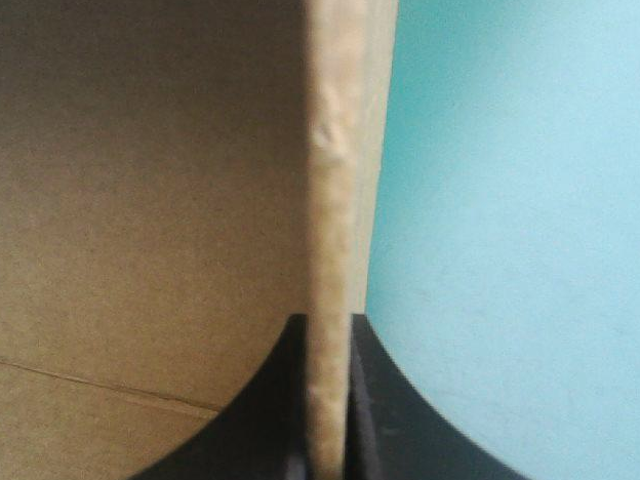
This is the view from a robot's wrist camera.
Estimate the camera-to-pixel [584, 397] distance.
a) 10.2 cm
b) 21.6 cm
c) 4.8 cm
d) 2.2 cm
b) 21.6 cm

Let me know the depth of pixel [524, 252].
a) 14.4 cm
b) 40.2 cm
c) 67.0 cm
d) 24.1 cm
d) 24.1 cm

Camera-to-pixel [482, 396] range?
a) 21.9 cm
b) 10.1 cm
a) 21.9 cm

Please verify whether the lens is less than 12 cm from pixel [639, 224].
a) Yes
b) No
b) No

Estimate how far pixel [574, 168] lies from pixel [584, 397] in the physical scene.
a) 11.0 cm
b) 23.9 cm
a) 11.0 cm

